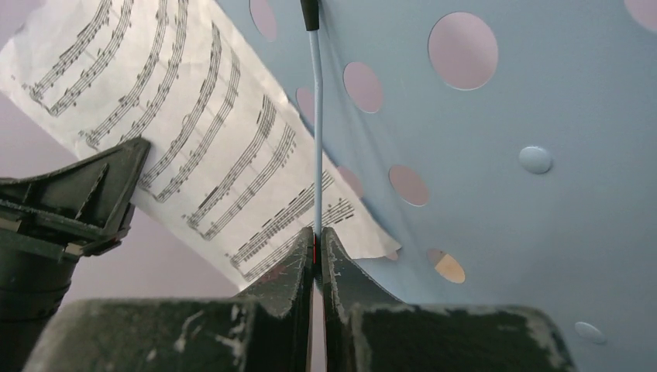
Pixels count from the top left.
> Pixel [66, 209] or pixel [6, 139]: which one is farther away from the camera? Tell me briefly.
Pixel [6, 139] sits farther back.
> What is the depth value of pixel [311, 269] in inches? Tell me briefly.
Looks like 4.0 inches.
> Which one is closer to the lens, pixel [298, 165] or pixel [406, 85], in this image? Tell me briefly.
Pixel [406, 85] is in front.
